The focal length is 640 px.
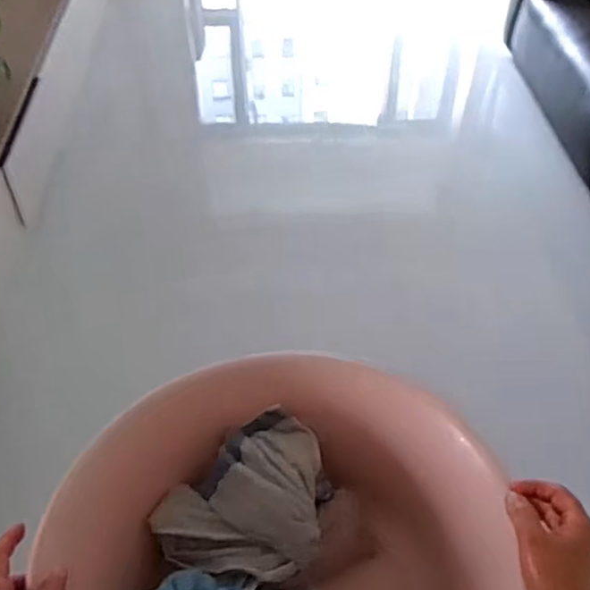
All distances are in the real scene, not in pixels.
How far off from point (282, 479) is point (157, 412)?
152mm

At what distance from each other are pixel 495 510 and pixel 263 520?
0.227 meters

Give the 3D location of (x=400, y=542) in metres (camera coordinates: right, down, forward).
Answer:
(0.116, 0.274, 0.694)

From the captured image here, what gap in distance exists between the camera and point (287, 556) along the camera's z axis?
2.095 ft

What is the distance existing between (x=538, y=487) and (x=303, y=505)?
23.8 centimetres

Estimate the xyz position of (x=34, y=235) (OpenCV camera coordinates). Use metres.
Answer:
(-0.912, -0.203, 2.286)

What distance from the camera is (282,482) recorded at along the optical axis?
0.663 metres

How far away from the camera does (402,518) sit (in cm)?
69.1

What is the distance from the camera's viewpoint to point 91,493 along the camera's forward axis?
613mm

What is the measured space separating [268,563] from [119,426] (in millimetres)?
207

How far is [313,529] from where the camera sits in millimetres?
638

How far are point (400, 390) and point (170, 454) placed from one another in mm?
260

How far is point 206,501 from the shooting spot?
67.6 centimetres

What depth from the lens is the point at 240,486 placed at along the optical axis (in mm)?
653

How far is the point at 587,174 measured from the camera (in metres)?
2.401

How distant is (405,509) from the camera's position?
68.7cm

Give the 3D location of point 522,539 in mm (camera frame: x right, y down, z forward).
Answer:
(182, 196, 502)
